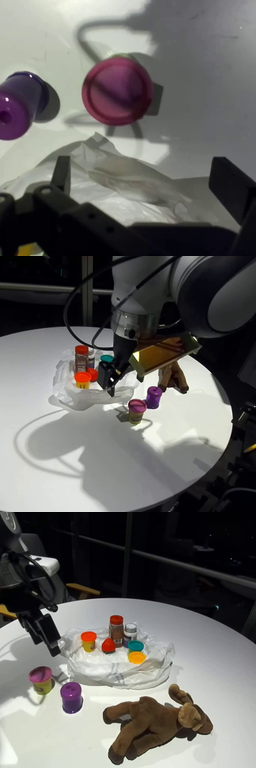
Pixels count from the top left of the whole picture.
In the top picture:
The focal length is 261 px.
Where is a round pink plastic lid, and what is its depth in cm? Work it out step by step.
Pixel: (118, 90)
Endpoints: (85, 107), (150, 76)
Size in the image = √((150 - 85)² + (107 - 76)²) = 72 px
Physical size ≈ 5.1 cm
Depth = focal length × physical size / size in the image = 261 × 5.1 / 72 = 18.5 cm
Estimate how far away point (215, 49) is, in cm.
21.3
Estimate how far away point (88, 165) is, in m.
0.24
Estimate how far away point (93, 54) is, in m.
0.23
